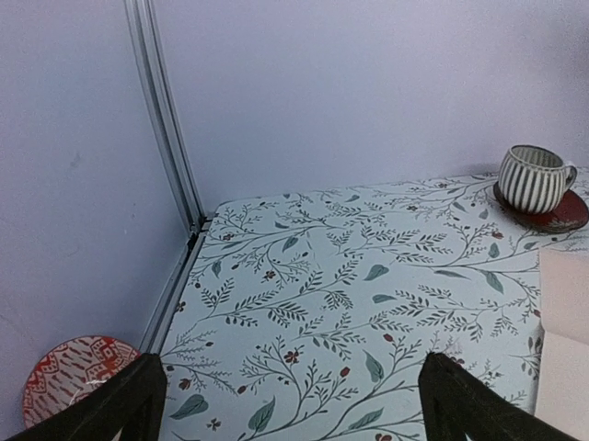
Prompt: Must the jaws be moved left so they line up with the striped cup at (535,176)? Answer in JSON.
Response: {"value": false}

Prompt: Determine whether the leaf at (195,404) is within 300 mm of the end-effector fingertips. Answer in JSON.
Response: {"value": true}

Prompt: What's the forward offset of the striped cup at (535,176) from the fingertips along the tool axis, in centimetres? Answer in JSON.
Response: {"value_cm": 23.8}

